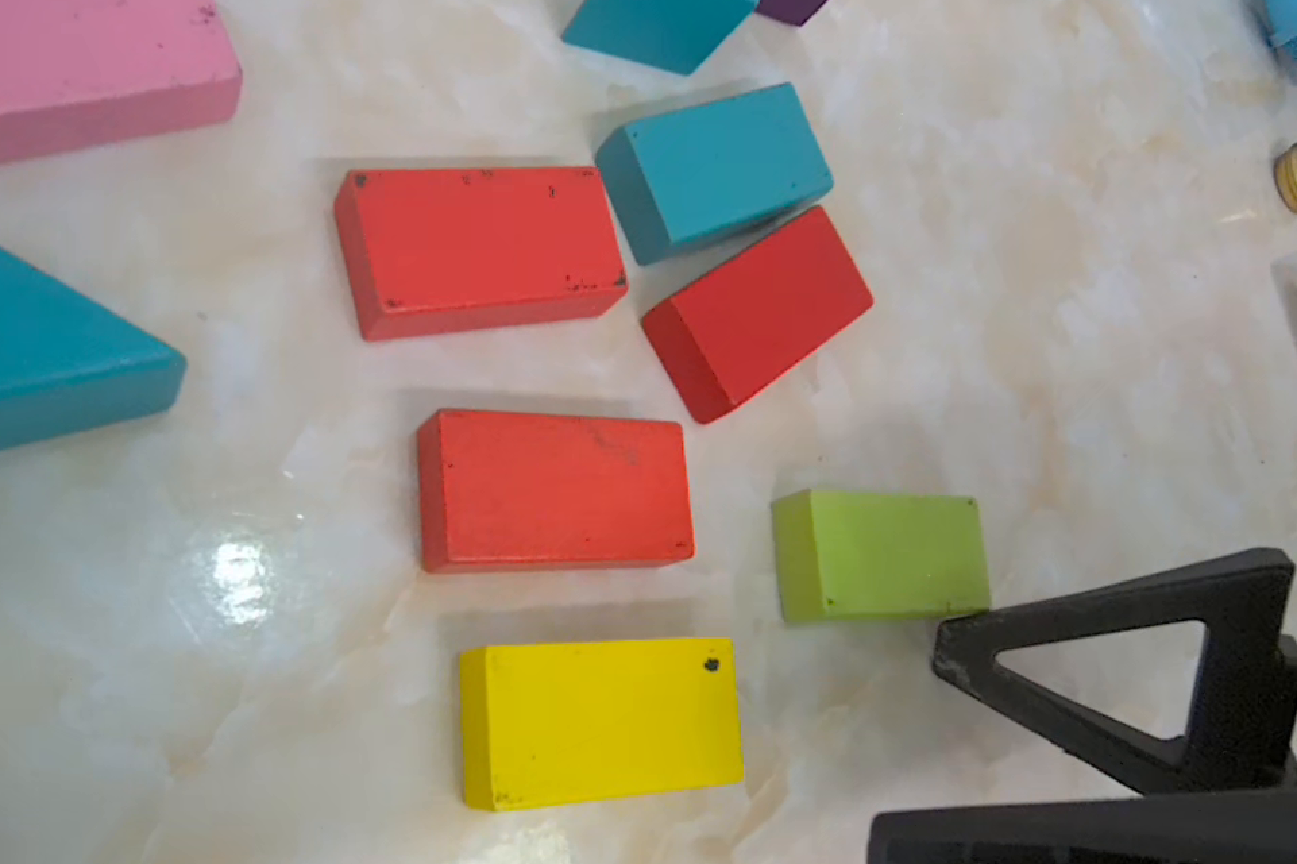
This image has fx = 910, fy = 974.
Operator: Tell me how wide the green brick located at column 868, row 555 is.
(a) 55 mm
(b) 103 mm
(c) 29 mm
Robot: (c)
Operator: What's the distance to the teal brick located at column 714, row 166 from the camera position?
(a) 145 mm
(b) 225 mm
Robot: (b)
